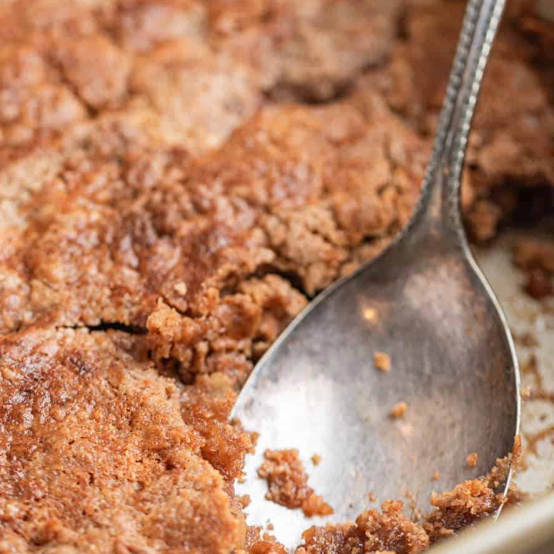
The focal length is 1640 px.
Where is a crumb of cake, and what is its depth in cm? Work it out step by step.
Pixel: (291, 483)
Edge pixels: (265, 453), (318, 515)
Span in pixels = √((318 - 265)² + (515 - 453)²) = 82 px
Real span ≈ 1.3 cm
Depth = focal length · real span / span in pixels = 1640 · 1.3 / 82 = 26.0 cm
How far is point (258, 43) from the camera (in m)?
0.310
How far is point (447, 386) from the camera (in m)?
0.269
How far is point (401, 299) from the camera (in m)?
0.278
